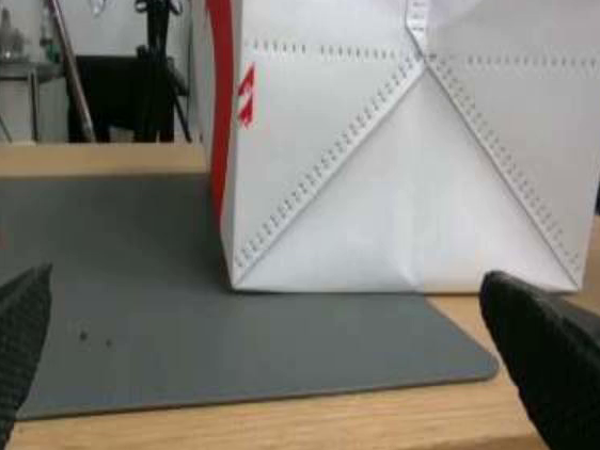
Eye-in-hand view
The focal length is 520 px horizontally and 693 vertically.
What's the z-distance of point [92, 421] from the camera, in inches?
roughly 6.6 inches
From where this photo was taken, how far away is point [93, 333], in inches?
roughly 8.7 inches
What's the camera's distance to point [3, 360], in inches?
roughly 3.5 inches
What's the spatial distance between point [350, 15] and point [3, 360], in inches?
roughly 8.2 inches
Ranking point [329, 340] and point [176, 416] by distance from the camera, which comes out farther?
point [329, 340]
What distance is point [446, 1] from the camera at, in inches?
roughly 10.5 inches
Judge whether point [350, 15] lies more than 20 inches away from the camera.
no
